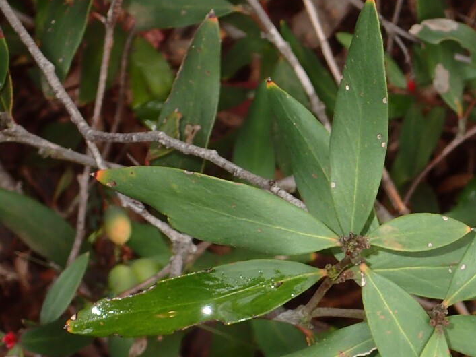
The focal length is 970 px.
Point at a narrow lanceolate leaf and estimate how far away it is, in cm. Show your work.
Pixel: (199, 299)
Opposite edges: (69, 328), (321, 272)
Span in pixels = sqrt((321 - 69)**2 + (328 - 272)**2) = 258 px
True span ~ 8.5 cm
Depth = focal length * true span / span in pixels = 970 * 8.5 / 258 = 32.0 cm
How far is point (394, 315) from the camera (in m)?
0.316
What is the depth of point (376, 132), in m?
0.313
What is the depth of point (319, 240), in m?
0.320
